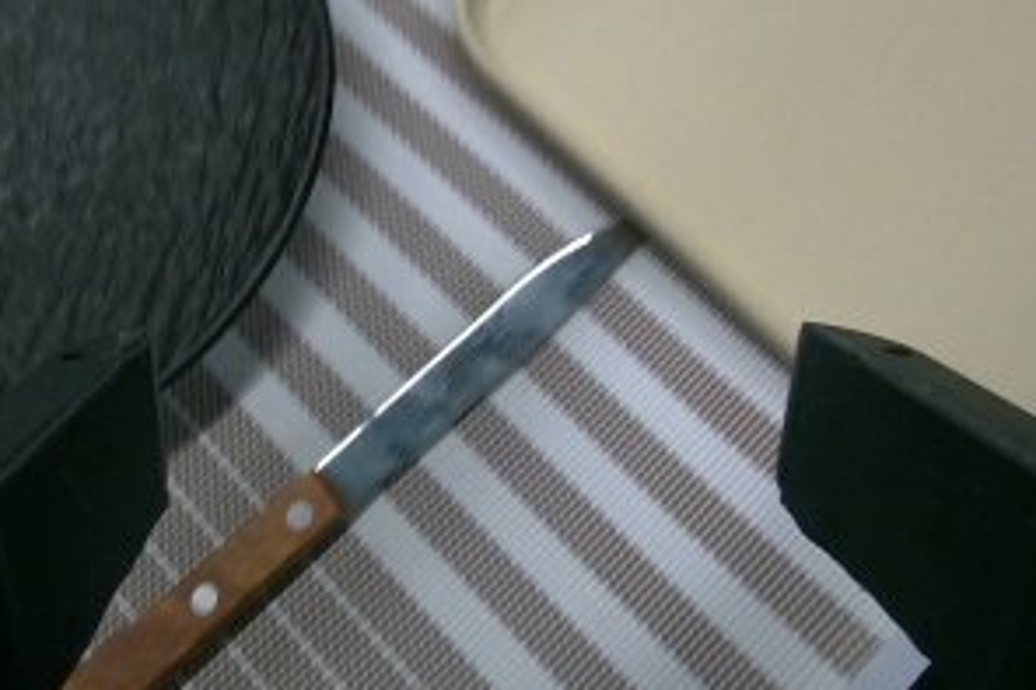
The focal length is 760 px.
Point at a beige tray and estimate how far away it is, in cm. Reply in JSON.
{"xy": [838, 71], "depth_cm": 21.7}
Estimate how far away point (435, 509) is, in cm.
18.8
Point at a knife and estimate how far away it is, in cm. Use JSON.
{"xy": [159, 649], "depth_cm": 16.9}
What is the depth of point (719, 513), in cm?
18.5
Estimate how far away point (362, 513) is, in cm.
18.8
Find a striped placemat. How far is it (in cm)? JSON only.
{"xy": [579, 579], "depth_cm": 18.1}
